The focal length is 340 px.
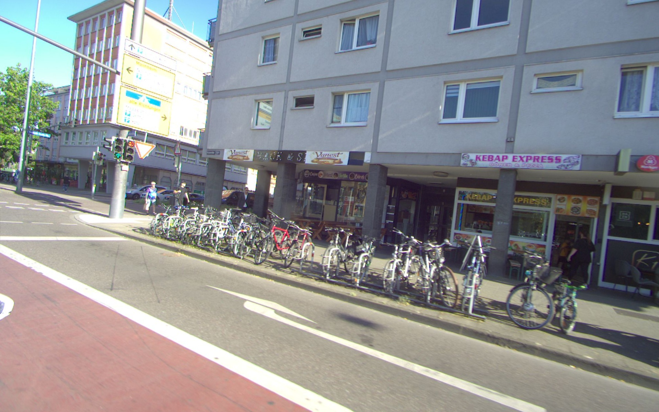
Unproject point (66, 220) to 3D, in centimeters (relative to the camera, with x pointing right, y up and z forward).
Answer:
(-933, -17, 1196)

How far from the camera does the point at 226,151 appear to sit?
16303 mm

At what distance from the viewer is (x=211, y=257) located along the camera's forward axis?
8225 mm

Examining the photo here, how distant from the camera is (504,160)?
986 cm

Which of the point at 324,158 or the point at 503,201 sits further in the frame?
the point at 324,158

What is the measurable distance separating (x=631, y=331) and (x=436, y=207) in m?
13.5

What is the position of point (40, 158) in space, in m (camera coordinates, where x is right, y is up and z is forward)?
(-58.92, 11.18, 68.72)

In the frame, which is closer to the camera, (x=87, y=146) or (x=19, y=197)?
(x=19, y=197)

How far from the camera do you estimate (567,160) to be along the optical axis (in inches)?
356

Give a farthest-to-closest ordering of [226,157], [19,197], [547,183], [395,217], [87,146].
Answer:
[87,146] → [19,197] → [226,157] → [395,217] → [547,183]

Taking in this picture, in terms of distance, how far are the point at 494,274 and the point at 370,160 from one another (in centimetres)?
542

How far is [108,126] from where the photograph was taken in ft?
133

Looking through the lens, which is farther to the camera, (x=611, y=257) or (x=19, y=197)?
(x=19, y=197)

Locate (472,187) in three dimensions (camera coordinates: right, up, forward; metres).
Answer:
(5.34, 0.99, 12.78)

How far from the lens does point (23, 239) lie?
25.4ft

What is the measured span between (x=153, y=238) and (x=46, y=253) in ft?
10.6

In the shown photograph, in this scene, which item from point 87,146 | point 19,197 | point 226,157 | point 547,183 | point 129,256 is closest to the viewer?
point 129,256

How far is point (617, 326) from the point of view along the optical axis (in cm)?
616

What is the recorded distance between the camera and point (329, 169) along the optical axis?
1563 centimetres

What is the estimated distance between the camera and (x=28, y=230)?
8.98m

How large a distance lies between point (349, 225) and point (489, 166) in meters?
7.03

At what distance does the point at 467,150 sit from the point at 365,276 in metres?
5.85

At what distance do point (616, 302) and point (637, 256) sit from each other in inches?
122
